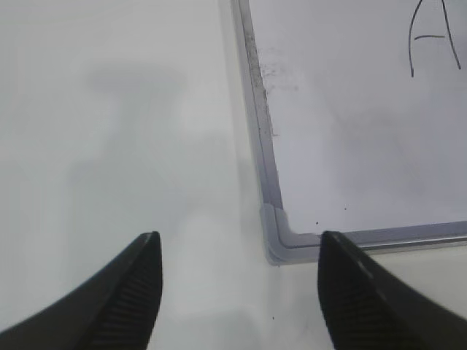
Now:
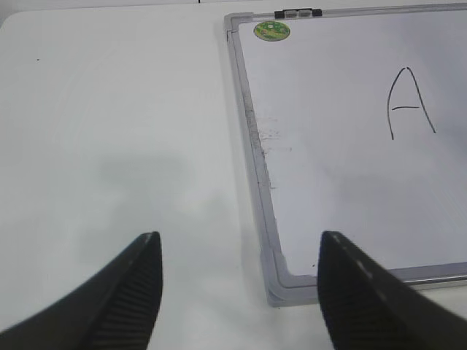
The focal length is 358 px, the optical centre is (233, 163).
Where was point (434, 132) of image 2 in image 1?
[459, 67]
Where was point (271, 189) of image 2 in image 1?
[273, 136]
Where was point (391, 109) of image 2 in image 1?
[413, 39]
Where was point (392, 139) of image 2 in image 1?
[412, 76]
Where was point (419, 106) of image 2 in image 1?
[445, 35]
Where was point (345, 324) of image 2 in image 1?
on the gripper
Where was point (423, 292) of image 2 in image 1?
[431, 250]
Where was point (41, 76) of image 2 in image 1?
out of view
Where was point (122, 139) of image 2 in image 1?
[101, 74]
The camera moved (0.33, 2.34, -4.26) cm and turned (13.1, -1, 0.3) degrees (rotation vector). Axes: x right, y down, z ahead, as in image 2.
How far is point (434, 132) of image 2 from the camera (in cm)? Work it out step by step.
In image 1: (459, 67)
Lens distortion: small
Without the rotation = (459, 67) rotated by (-13.1, 1, -0.3) degrees = (460, 149)
Disparity in x = 460 − 434 = 26 px
Pixels from centre = 460 − 233 = 227 px
Depth = (focal length × move right − pixels from centre × move ahead) / disparity = (358 × 0.33 − 227 × (-4.26)) / 26 = (118.14 − (-967.02)) / 26 = 1085.16 / 26 = 41.7 cm
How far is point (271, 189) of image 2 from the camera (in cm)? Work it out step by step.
In image 1: (273, 136)
Lens distortion: small
Without the rotation = (273, 136) rotated by (-13.1, 1, -0.3) degrees = (280, 218)
Disparity in y = 218 − 189 = 29 px
Pixels from centre = 218 − 163 = 55 px
Depth = (focal length × move down − pixels from centre × move ahead) / disparity = (358 × 2.34 − 55 × (-4.26)) / 29 = (837.72 − (-234.3)) / 29 = 1072.02 / 29 = 37.0 cm
